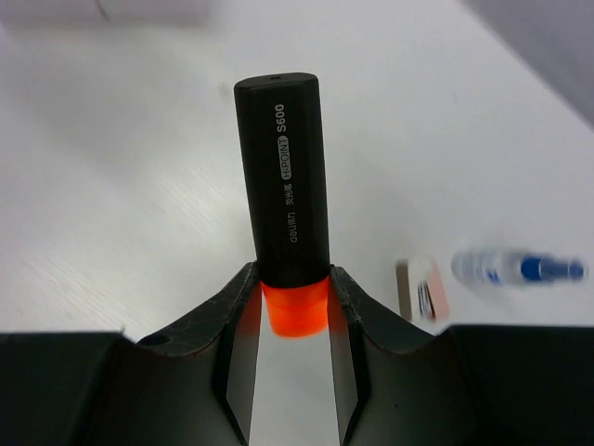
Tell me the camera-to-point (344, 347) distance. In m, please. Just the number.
0.077
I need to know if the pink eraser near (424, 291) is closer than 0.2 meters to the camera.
no
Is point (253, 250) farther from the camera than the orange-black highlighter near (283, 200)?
yes
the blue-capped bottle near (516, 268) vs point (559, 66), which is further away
point (559, 66)
